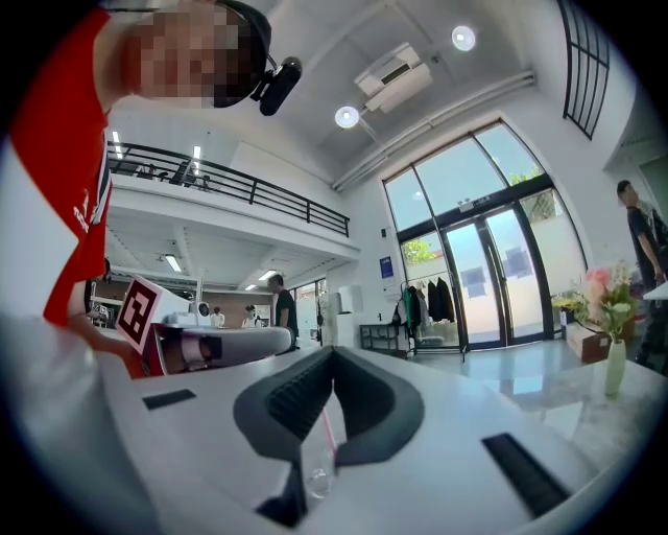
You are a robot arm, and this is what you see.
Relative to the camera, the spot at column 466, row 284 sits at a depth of 2.4 m.
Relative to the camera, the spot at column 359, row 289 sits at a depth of 3.8 m.
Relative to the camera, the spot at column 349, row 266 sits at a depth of 4.1 m.
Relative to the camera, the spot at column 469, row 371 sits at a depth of 1.5 m.
